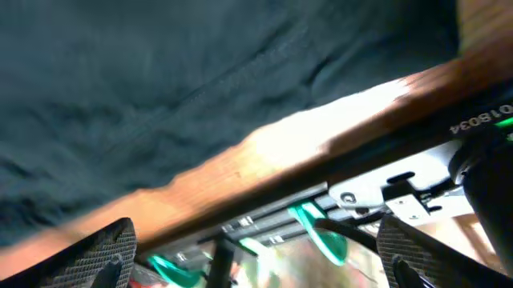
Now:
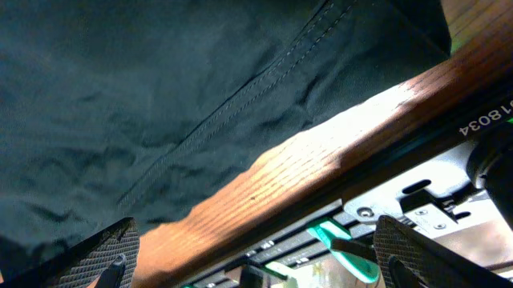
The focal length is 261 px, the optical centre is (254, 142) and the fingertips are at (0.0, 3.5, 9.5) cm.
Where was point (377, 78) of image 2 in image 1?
[388, 67]
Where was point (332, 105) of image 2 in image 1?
[337, 88]
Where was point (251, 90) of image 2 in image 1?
[260, 62]
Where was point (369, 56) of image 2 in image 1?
[382, 45]
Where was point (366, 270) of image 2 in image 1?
[337, 252]
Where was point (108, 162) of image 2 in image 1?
[92, 118]
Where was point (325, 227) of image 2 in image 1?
[306, 208]
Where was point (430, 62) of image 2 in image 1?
[440, 59]
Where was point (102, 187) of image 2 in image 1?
[82, 146]
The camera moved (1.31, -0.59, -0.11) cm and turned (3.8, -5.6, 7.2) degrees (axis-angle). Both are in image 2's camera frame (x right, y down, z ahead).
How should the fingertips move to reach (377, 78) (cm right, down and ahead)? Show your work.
In image 1: (388, 67)
Lens distortion: small
With the camera's turn undone = (388, 67) rotated by (-3.8, 5.6, -7.2) degrees = (409, 64)
Disparity in x = 409 - 377 = 32 px
Pixels from centre = 409 - 254 = 155 px
Depth = (focal length * move right - pixels from centre * move ahead) / disparity = (261 * 1.31 - 155 * (-0.11)) / 32 = (341.91 - (-17.05)) / 32 = 358.96 / 32 = 11.2 cm
Right of the camera = (x - centre x) * depth / focal length = (377 - 254) * 11.2 / 261 = 5.3 cm
Down from the camera = (y - centre y) * depth / focal length = (78 - 142) * 11.2 / 261 = -2.7 cm
Offset = (right, down, depth) - fingertips = (5.3, -2.7, 11.2) - (0.0, 3.5, 9.5) = (5.3, -6.2, 1.7) cm
Between the fingers? no
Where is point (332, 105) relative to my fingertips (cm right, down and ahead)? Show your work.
In image 1: (337, 88)
Lens distortion: small
With the camera's turn undone = (337, 88) rotated by (-3.8, 5.6, -7.2) degrees = (358, 92)
Disparity in x = 358 - 332 = 26 px
Pixels from centre = 358 - 254 = 104 px
Depth = (focal length * move right - pixels from centre * move ahead) / disparity = (261 * 1.31 - 104 * (-0.11)) / 26 = (341.91 - (-11.44)) / 26 = 353.35 / 26 = 13.6 cm
Right of the camera = (x - centre x) * depth / focal length = (332 - 254) * 13.6 / 261 = 4.1 cm
Down from the camera = (y - centre y) * depth / focal length = (105 - 142) * 13.6 / 261 = -1.9 cm
Offset = (right, down, depth) - fingertips = (4.1, -1.9, 13.6) - (0.0, 3.5, 9.5) = (4.1, -5.4, 4.1) cm
Between the fingers? no
